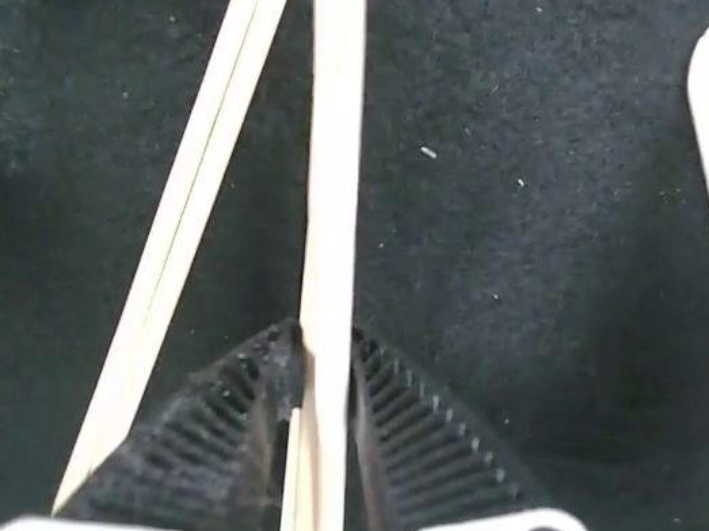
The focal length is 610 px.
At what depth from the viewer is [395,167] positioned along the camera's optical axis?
152mm

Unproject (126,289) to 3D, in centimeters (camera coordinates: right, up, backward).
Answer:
(-5.7, -0.6, -15.5)

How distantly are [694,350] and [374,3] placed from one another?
12.1cm

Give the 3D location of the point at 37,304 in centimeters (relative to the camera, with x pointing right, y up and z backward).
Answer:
(-8.0, -1.0, -15.5)

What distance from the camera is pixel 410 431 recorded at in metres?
0.100

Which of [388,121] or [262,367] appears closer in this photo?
[262,367]

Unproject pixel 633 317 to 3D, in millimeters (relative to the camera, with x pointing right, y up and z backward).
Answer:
(73, -14, -161)

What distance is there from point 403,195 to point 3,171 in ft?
0.320

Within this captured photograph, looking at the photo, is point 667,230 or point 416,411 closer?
point 416,411

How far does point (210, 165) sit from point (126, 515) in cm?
9.0

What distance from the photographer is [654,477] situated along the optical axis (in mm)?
169

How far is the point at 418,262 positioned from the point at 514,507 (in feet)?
0.263

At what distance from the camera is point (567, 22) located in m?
0.146

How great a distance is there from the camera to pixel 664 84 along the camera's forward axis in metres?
0.150

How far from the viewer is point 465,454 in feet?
0.311

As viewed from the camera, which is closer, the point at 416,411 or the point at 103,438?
the point at 416,411

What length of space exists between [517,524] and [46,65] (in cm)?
14.0

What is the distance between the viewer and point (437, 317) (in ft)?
0.523

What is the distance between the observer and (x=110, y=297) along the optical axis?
0.155 metres

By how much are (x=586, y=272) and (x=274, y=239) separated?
0.263 ft

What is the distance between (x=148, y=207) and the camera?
0.498 feet
